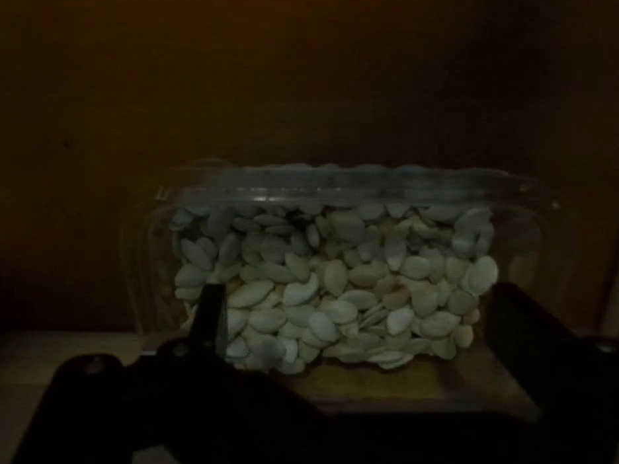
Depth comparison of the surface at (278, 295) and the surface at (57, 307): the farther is the surface at (57, 307).
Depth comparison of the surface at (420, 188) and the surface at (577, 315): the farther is the surface at (577, 315).
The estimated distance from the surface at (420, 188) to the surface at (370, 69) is 5.8 centimetres.
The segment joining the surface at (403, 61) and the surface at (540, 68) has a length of 5.8 centimetres.
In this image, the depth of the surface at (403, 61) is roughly 21.9 centimetres.
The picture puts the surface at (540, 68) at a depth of 22.0 centimetres.
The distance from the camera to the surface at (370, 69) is 22.1 centimetres.
